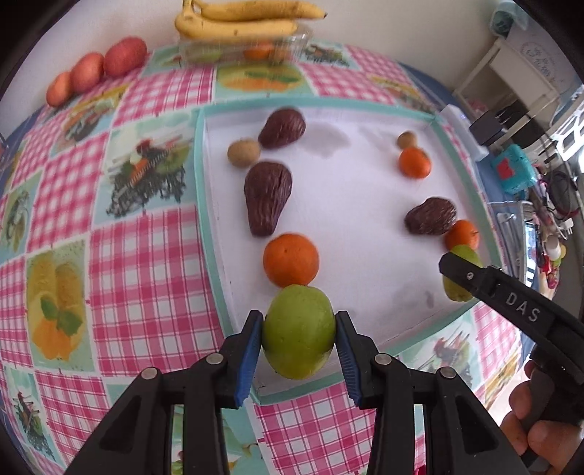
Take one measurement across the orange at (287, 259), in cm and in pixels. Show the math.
Real span ≈ 3.4 cm
Opposite edges: (262, 262), (318, 257)
Apparent span = √((318 − 262)² + (262 − 257)²) = 56 px
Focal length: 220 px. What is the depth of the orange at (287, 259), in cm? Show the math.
Depth = focal length × real span ÷ apparent span = 220 × 3.4 ÷ 56 = 13.4 cm
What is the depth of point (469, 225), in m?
0.175
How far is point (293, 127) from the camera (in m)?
0.162
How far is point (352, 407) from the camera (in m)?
0.142
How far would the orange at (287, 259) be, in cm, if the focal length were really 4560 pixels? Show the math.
Depth = focal length × real span ÷ apparent span = 4560 × 3.4 ÷ 56 = 276.9 cm
